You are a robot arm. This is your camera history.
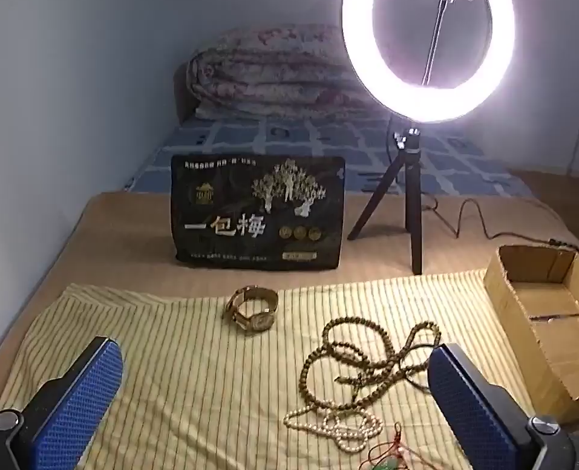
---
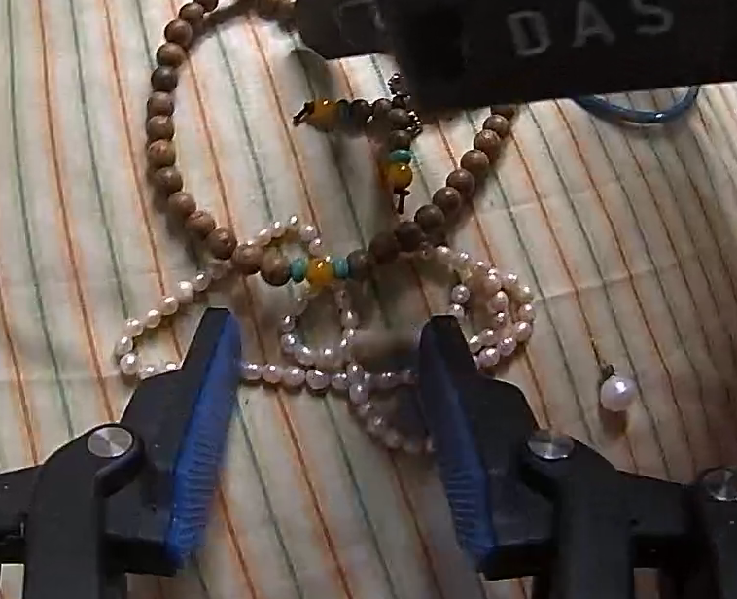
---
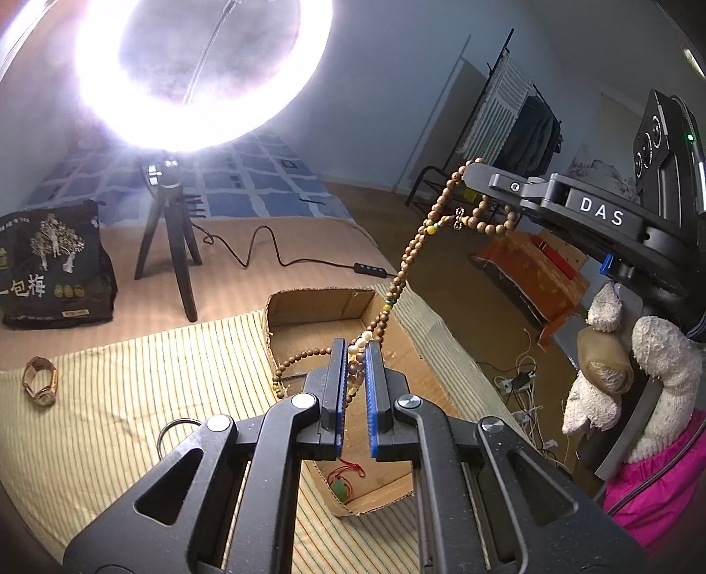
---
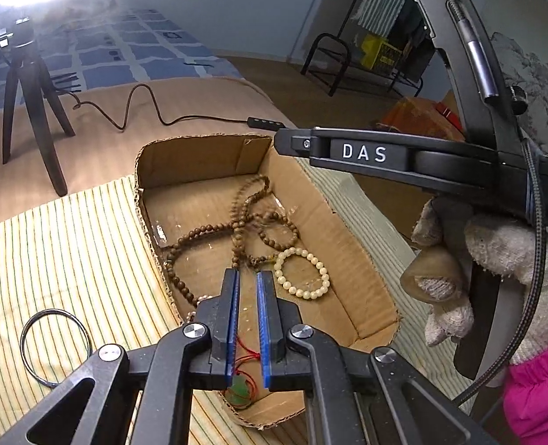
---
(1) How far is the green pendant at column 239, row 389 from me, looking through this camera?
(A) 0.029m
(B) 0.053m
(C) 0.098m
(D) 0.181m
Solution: (D)
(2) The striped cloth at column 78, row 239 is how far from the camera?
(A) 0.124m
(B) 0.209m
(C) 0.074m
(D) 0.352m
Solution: (B)
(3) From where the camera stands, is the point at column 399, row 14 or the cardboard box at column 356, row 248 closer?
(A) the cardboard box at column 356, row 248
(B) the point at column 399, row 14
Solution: (A)
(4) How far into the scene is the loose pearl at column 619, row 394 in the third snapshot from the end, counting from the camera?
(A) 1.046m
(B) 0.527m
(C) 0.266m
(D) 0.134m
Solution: (D)
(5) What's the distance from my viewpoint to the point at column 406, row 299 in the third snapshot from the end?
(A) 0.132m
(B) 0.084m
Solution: (A)
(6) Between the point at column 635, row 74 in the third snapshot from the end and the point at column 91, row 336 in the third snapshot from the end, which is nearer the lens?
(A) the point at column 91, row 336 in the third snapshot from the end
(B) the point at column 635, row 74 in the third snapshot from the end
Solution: (B)
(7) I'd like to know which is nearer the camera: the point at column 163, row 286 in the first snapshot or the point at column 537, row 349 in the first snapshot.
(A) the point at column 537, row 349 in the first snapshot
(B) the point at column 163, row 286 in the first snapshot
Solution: (A)
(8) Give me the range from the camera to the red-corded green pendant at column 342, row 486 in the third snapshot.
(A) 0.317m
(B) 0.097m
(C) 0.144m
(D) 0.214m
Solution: (D)
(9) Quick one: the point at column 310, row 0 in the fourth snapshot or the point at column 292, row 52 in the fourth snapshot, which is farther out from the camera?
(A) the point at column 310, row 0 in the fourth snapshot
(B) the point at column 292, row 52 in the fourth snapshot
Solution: (B)
